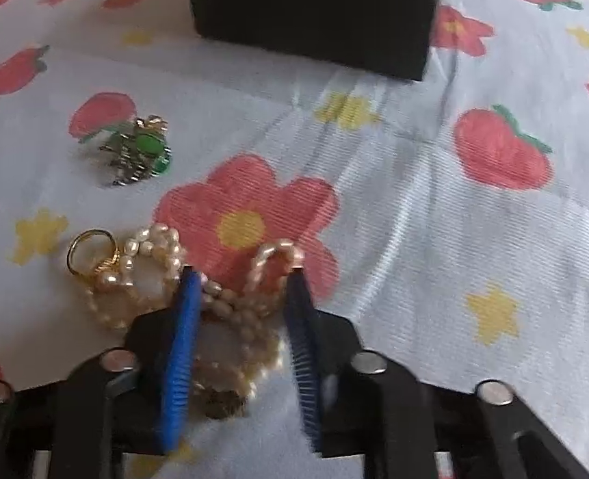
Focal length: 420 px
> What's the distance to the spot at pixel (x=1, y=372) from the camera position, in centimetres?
approx. 11.4 centimetres
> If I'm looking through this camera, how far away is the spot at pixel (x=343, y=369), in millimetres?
approx. 83 millimetres
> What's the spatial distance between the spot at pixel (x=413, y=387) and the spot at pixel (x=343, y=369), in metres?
approx. 0.015 metres
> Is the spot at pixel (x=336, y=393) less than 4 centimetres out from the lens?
no
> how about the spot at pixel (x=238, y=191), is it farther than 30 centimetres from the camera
no
